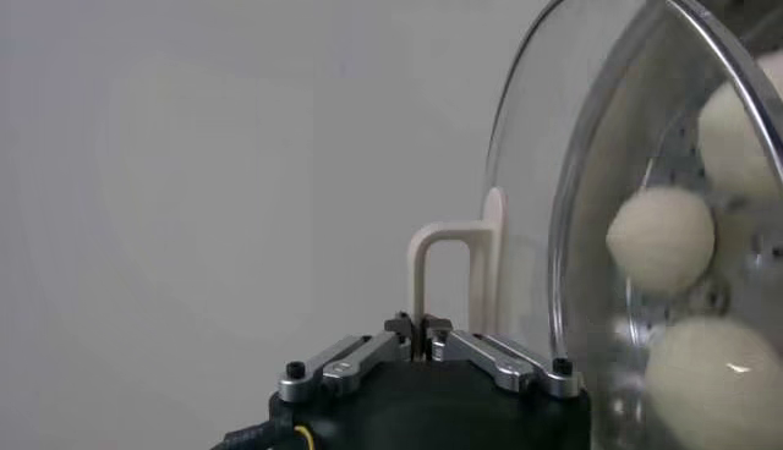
Estimate how far from the lens the baozi seen at (x=661, y=240) is.
1: 4.9 in 2: 10.7 in
2
How wide is the baozi seen at (x=661, y=240) from the gripper's point of view?
1: 2.9 in 2: 4.4 in 3: 6.8 in
1
